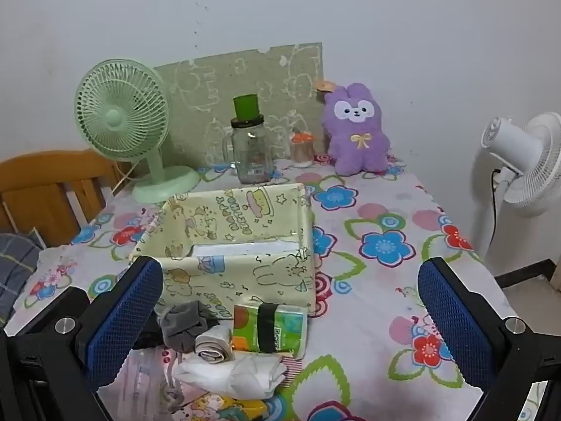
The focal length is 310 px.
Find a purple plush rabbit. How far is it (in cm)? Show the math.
Pixel: (352, 115)
Endpoints: (329, 135), (380, 125)
Apparent size = √((380 − 329)² + (135 − 125)²) = 52 px
Physical size ≈ 11.7 cm
Depth = focal length × physical size ÷ apparent size = 310 × 11.7 ÷ 52 = 69.8 cm
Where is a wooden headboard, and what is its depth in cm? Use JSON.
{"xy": [29, 182], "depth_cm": 77.4}
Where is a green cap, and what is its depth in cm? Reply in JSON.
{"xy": [247, 108], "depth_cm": 61.5}
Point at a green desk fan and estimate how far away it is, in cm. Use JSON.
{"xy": [120, 97], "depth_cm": 49.9}
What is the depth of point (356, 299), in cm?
33.3
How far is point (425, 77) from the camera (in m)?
0.71
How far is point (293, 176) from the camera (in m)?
0.68
